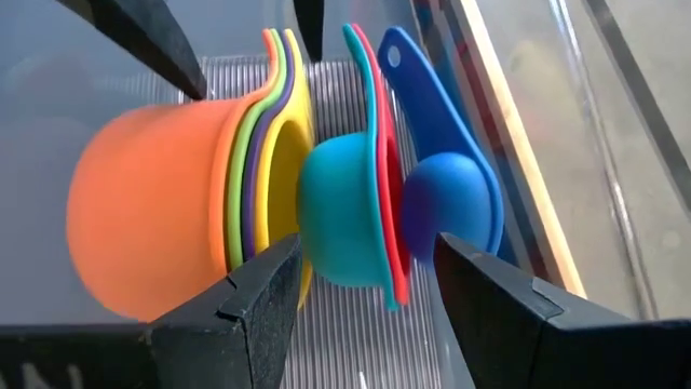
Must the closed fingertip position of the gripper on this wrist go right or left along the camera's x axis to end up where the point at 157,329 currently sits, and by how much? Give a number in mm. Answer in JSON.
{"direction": "left", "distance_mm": 30}

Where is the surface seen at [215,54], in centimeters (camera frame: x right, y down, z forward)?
(-6.4, -6.8, 17.2)

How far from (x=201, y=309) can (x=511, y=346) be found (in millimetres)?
59

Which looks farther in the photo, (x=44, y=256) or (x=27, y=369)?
(x=44, y=256)

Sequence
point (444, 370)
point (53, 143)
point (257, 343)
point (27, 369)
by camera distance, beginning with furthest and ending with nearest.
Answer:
point (53, 143) > point (444, 370) > point (257, 343) > point (27, 369)

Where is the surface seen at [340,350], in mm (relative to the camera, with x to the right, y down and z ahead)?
(-2, 61, 136)

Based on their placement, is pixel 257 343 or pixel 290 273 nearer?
pixel 257 343

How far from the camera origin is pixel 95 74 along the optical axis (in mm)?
172

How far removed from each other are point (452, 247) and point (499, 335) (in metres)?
0.026

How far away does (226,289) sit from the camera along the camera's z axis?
0.069m

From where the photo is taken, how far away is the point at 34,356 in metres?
0.034

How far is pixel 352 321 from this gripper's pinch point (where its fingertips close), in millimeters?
45

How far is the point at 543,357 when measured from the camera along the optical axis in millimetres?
58

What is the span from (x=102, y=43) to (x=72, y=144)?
0.056 metres

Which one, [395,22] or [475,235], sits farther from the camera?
[395,22]

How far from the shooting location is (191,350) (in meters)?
0.043

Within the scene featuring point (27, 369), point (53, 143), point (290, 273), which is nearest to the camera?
point (27, 369)

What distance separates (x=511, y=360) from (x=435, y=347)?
0.075 meters

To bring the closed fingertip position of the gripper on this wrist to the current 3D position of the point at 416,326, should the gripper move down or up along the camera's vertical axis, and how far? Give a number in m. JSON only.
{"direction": "down", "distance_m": 0.035}

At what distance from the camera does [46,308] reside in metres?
0.135

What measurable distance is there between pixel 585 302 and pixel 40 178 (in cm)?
20.6

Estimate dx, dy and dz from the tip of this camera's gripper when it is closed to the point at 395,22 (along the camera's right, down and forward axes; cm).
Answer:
(1.6, -10.9, 7.5)

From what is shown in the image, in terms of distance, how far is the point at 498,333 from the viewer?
0.071 metres

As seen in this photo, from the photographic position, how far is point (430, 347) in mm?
137

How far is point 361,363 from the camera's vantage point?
135 millimetres

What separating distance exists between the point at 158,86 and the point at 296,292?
0.444 feet

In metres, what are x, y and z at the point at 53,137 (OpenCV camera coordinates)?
(-0.137, -0.026, 0.162)
